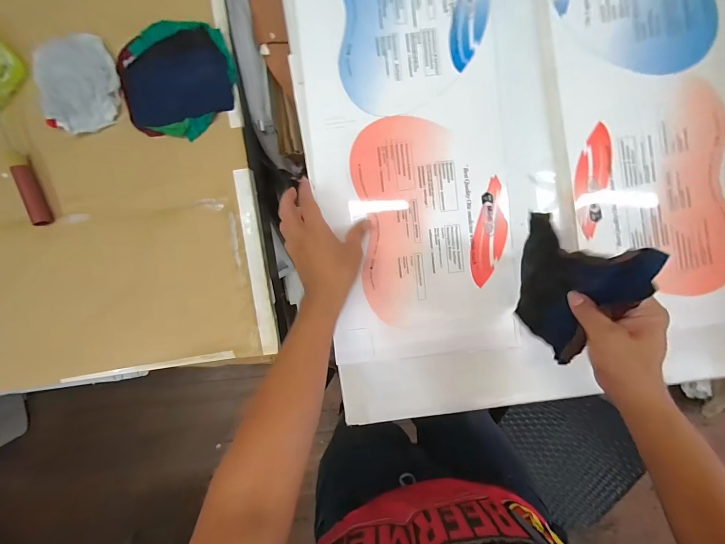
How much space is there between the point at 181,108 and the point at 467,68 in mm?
455

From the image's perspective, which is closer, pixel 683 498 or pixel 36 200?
pixel 683 498

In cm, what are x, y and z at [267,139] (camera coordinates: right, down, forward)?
(-17.0, -23.8, 57.7)

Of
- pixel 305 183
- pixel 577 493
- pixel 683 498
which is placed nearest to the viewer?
pixel 683 498

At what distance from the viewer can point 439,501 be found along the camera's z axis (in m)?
0.348

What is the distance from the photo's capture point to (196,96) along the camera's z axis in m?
0.531

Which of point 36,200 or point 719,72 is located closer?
point 719,72

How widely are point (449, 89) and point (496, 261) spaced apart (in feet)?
0.847

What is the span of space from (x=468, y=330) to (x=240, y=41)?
23.49 inches

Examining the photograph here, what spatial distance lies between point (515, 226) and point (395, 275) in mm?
189

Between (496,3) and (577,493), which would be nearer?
(496,3)

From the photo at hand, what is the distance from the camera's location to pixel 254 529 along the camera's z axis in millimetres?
245

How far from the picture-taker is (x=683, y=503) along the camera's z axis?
0.907 feet

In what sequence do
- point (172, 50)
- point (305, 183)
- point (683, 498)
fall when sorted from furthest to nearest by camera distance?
1. point (172, 50)
2. point (305, 183)
3. point (683, 498)

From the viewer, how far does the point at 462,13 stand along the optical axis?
0.456 metres

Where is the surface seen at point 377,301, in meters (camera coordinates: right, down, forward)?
(0.022, 0.043, 0.474)

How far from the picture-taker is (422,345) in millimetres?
479

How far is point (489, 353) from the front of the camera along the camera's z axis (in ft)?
1.550

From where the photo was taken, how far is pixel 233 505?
10.08 inches

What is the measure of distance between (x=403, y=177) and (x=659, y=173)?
35.6 centimetres

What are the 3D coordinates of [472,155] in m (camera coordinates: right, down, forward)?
(0.161, -0.171, 0.465)

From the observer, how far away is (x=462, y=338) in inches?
18.77

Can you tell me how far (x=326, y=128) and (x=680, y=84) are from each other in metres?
0.490
